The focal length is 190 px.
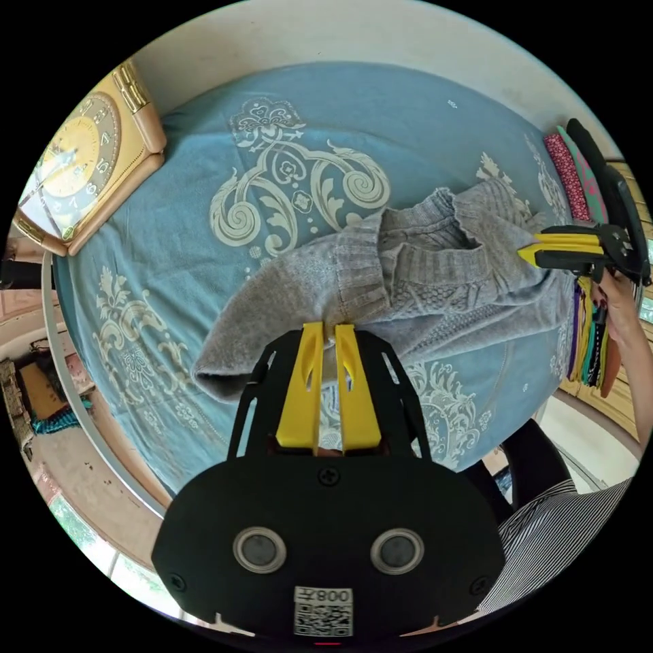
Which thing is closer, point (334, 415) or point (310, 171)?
point (310, 171)

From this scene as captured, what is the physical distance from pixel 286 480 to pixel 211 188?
0.330 meters

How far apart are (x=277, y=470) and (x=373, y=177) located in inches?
11.98

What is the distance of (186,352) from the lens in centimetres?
24.7

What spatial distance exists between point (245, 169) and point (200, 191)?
0.245 ft

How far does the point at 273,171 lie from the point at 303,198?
6.5 cm

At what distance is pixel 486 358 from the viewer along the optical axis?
0.916ft

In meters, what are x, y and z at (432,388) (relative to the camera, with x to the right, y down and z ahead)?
(0.173, 0.093, 0.281)

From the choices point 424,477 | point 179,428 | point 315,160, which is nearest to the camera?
point 424,477

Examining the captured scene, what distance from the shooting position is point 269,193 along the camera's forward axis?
209 mm

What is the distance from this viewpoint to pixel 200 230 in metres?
0.210

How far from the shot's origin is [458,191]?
210 millimetres

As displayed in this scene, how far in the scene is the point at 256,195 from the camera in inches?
8.18

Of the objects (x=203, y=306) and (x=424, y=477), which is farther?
(x=203, y=306)

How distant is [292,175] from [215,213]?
0.118 meters

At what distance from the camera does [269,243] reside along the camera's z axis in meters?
0.225

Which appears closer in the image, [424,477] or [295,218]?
[424,477]

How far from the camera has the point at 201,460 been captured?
0.295 meters

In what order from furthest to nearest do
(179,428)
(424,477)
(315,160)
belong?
(179,428) > (315,160) > (424,477)

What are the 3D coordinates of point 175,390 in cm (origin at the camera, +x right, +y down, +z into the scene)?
(-26.5, 10.2, 25.9)

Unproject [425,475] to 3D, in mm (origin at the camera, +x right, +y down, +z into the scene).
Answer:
(30, 45, 45)

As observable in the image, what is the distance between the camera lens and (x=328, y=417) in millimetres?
295

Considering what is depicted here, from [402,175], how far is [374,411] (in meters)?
0.299
